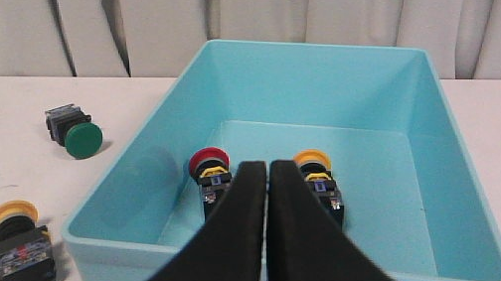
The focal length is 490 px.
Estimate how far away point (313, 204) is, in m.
0.091
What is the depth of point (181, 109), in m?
0.450
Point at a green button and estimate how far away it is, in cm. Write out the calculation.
Position in the image: (83, 143)
Endpoints: (78, 124), (89, 156)
Span in the image = sqrt((89 - 78)^2 + (156 - 124)^2) = 34 px
Actual span ≈ 3.7 cm
Depth = focal length * actual span / span in the image = 490 * 3.7 / 34 = 53.3 cm
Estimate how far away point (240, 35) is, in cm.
65.4
